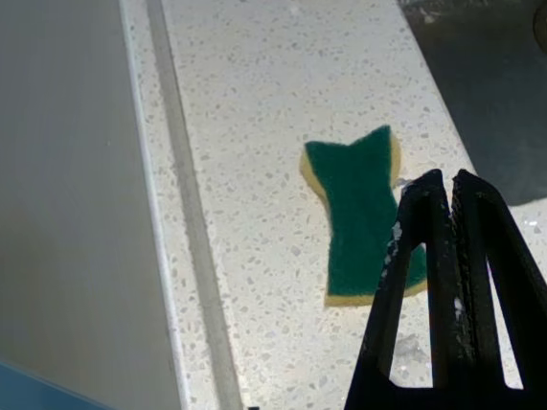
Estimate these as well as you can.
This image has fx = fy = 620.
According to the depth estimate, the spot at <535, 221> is 313 millimeters from the camera.
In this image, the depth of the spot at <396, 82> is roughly 375 millimeters.
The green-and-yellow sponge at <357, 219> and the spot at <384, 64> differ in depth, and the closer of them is the green-and-yellow sponge at <357, 219>.
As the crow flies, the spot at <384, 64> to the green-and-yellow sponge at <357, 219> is 111 millimeters.
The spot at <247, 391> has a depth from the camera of 305 millimeters.
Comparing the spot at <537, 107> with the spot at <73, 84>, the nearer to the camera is the spot at <73, 84>.
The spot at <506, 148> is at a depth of 606 millimeters.
